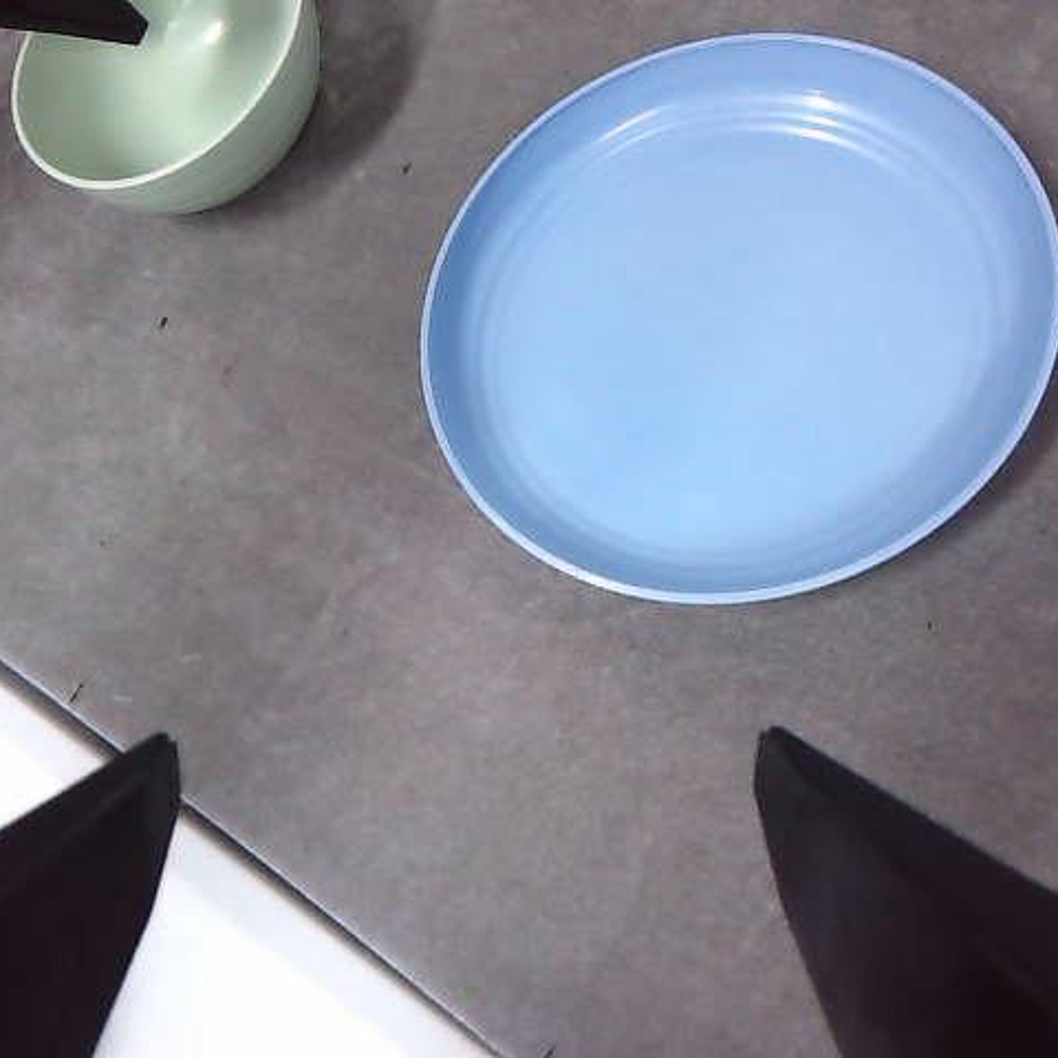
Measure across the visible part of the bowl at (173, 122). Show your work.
Physical span ≈ 12.7 cm
Edges: (12, 106), (309, 106)
Span in the image = 309 − 12 = 297 px
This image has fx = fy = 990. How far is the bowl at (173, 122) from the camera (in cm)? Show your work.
Depth = focal length × physical span / span in the image = 990 × 12.7 / 297 = 42.3 cm
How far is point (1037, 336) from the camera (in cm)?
28.9
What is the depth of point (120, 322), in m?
0.435
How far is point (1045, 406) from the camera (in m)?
0.304
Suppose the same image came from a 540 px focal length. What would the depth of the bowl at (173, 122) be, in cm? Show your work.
Depth = focal length × physical span / span in the image = 540 × 12.7 / 297 = 23.1 cm
